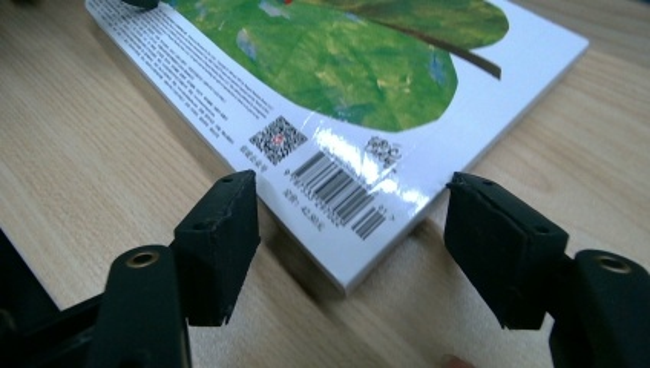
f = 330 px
Input: Measure the straight-line distance from point (612, 264) to point (307, 307). In millimeters, please.
Output: ~75 mm.
Input: Measure the straight-line distance from point (66, 282) to point (390, 298). In millimeters, please.
Output: ~106 mm.
Input: Measure the straight-line distance from point (258, 204) to point (396, 315). In millimeters, please.
Output: ~54 mm.
Input: What's the depth to point (307, 307)? In millimeters, please.
Output: ~103 mm.
Input: Need depth of point (66, 282) from the camera. In millimeters, please.
Output: ~110 mm.
Input: At what distance from the camera does point (258, 204) appear? In millimeters, please.
Output: ~105 mm.
Input: Which is further into the scene, point (163, 152) or point (396, 315)?
Output: Point (163, 152).
Input: Depth to point (390, 298), please. In millimeters, please.
Output: ~103 mm.
